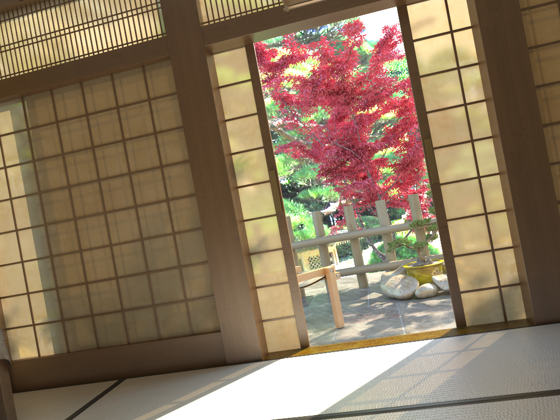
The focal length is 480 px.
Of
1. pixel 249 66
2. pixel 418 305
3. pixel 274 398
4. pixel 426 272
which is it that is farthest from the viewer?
pixel 426 272

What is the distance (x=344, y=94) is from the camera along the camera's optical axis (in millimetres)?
5835

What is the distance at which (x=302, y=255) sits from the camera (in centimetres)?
954

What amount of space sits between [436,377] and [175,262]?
1957 mm

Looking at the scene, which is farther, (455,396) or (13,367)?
(13,367)

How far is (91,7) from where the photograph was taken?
3.63m

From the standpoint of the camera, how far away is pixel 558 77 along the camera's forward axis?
3066 millimetres

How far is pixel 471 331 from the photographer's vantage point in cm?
316

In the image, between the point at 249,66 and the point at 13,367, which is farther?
the point at 13,367

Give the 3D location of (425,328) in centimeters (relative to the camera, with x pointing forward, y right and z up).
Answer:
(375, 113, -92)

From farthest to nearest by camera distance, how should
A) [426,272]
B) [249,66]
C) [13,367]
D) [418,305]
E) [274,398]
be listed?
[426,272]
[418,305]
[13,367]
[249,66]
[274,398]

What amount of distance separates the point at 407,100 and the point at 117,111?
4212mm

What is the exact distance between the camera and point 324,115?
9.55m

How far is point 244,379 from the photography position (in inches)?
119

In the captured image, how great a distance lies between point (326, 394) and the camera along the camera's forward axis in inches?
100

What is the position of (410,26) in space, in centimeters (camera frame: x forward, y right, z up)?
(331, 89, 125)

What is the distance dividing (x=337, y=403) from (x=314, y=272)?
187 centimetres

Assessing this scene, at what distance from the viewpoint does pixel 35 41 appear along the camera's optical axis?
12.2ft

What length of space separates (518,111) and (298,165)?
6.63m

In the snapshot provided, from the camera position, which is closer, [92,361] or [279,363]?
[279,363]

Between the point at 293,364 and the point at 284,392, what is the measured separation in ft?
1.51

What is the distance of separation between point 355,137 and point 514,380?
14.4 feet

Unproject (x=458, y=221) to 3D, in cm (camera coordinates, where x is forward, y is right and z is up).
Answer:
(330, 122, -8)
